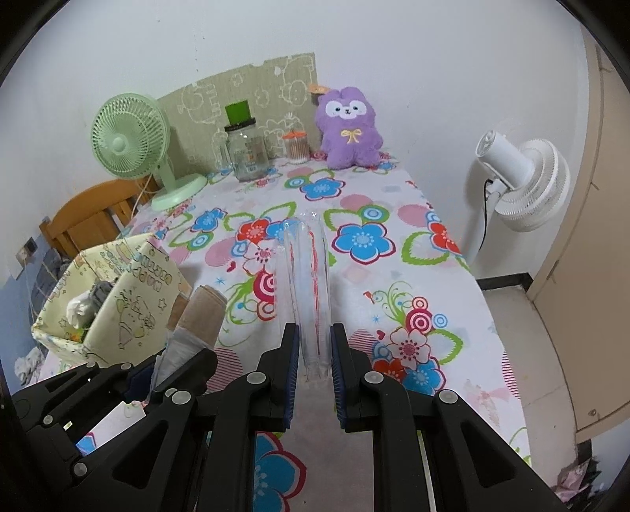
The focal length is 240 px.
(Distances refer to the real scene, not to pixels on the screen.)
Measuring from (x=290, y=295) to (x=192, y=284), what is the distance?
22.1cm

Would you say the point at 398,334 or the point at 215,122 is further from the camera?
the point at 215,122

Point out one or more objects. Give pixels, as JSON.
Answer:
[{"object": "white floor fan", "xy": [524, 185]}]

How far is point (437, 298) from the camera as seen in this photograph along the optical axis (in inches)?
9.08

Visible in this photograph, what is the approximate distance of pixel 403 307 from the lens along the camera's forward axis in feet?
0.760

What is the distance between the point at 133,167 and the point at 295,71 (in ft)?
1.463

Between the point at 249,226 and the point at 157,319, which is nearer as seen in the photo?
the point at 157,319

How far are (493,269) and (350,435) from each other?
1.150 meters

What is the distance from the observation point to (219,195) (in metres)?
0.499

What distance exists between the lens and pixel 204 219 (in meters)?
0.429

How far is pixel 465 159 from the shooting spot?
23.11 inches

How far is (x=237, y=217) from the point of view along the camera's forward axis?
1.339 feet

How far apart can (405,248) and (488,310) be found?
0.430ft

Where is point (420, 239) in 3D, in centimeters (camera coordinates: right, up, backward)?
(14.3, 4.0, -29.9)

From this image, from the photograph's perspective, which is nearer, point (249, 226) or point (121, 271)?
point (121, 271)

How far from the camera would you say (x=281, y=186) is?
473 millimetres

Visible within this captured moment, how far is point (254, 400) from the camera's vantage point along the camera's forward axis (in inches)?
2.80

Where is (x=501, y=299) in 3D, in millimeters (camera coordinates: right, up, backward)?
(976, -155, -978)
